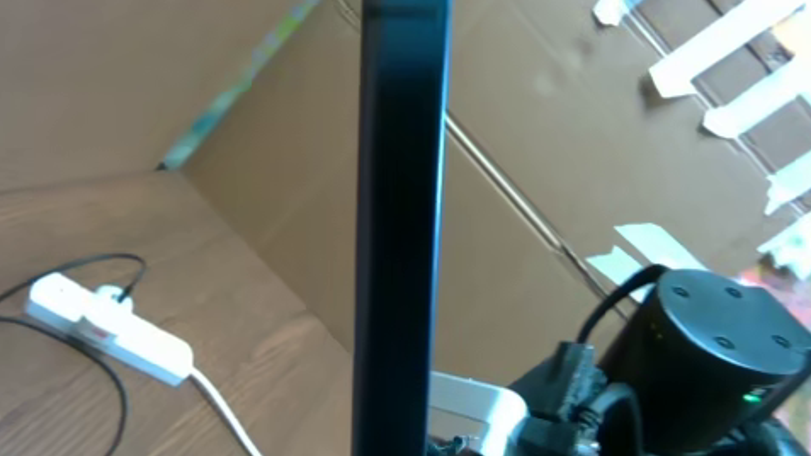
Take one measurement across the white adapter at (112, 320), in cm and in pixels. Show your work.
Actual span ≈ 20.3 cm
Edge pixels: (34, 284), (191, 358)
Span in the image = sqrt((191 - 34)^2 + (358 - 284)^2) = 174 px
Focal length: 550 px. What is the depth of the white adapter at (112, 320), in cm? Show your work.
Distance from the camera = focal length * actual span / span in the image = 550 * 20.3 / 174 = 64.2 cm
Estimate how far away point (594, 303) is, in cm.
96.4
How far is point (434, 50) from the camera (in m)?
0.057
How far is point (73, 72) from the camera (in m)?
0.644
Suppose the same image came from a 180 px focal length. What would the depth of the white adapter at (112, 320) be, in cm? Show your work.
Distance from the camera = focal length * actual span / span in the image = 180 * 20.3 / 174 = 21.0 cm
